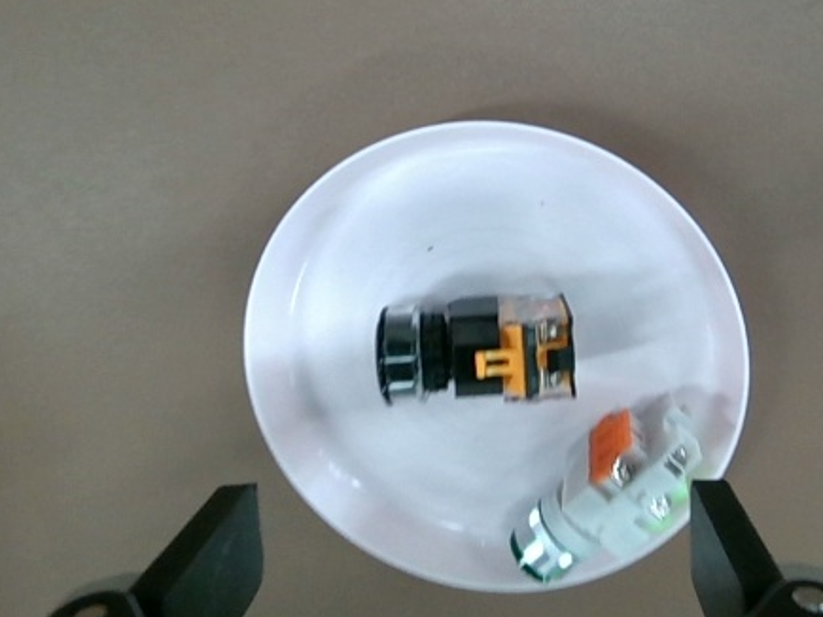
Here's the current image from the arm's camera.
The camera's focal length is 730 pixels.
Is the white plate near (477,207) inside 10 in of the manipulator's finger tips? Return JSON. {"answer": true}
